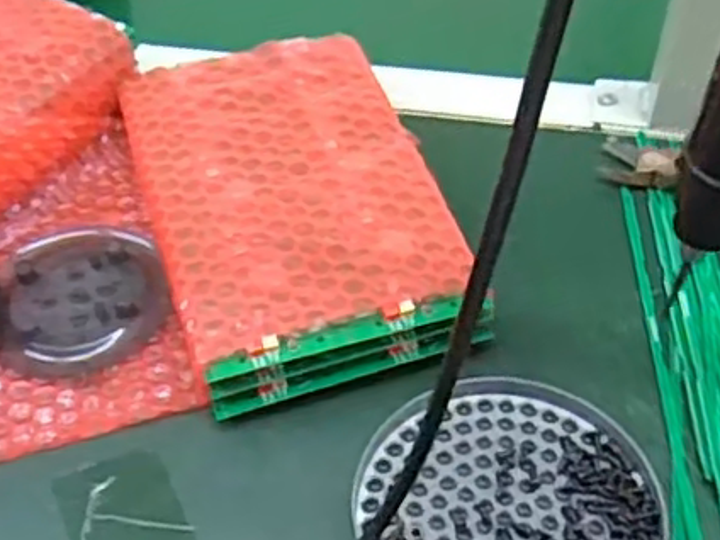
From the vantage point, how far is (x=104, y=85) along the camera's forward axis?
0.510 m

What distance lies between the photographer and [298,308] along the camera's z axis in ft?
1.297

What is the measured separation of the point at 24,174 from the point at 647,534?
1.118ft

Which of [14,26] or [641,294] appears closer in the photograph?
[641,294]

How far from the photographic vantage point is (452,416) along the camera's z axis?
39.1 cm

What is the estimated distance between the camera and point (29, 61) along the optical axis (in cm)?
49.2

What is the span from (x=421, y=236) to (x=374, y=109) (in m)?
0.095

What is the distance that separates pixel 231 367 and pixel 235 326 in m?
0.018

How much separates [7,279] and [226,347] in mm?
140

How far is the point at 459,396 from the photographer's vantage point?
399 mm

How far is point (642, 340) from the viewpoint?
43.2 cm

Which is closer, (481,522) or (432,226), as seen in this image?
(481,522)

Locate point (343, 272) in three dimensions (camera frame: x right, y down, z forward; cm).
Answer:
(-0.7, 0.1, 40.7)

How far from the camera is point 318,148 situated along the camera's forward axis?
46.5 centimetres

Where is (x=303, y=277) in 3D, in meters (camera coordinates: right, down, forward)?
(-0.025, 0.003, 0.407)

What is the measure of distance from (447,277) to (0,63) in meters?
0.264

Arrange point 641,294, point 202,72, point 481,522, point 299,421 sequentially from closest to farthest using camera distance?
point 481,522
point 299,421
point 641,294
point 202,72

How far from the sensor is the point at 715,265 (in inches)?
17.95

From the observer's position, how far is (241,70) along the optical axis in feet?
1.670

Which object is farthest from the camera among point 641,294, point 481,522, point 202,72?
point 202,72

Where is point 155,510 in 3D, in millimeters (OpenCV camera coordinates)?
(-82, 97, 376)

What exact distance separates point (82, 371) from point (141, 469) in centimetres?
5.9

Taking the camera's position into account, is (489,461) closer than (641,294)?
Yes
